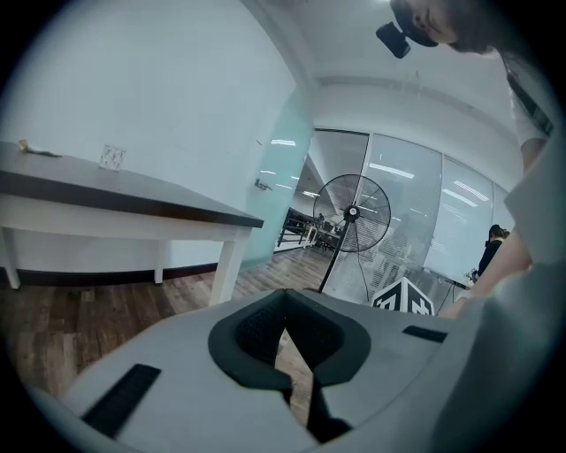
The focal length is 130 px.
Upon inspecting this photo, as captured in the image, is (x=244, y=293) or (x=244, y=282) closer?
(x=244, y=293)

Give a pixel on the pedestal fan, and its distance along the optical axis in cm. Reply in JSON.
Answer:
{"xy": [352, 213], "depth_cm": 135.8}

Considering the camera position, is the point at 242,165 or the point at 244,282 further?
the point at 244,282

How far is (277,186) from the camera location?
1872 millimetres

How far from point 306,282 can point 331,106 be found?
10.853 ft

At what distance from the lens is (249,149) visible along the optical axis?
49.81 inches

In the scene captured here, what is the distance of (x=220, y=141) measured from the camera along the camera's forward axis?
0.980 meters

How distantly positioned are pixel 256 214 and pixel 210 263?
80.2cm

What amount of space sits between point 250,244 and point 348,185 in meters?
1.459

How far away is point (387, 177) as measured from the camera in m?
1.642

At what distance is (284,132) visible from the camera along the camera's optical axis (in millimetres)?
1587

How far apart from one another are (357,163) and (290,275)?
2.293 metres

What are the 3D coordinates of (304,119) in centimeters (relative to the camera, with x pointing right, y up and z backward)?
(33.4, 175.6, -184.4)

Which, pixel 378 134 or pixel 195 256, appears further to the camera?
pixel 378 134

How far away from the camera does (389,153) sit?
1619 millimetres

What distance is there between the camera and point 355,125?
184.0 cm

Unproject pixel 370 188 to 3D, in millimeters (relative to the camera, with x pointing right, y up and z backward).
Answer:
(960, 412, -1321)

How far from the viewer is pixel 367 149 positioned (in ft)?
5.812
